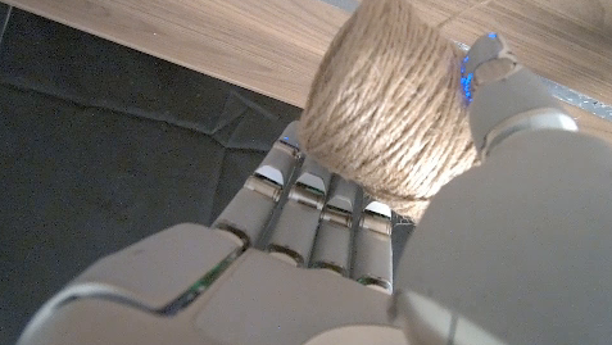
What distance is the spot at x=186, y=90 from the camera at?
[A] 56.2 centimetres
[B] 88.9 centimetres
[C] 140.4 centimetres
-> [A]
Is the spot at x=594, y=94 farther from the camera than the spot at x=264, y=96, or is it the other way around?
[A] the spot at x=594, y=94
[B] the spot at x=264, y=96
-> [B]
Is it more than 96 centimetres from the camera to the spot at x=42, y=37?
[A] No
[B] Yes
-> [A]
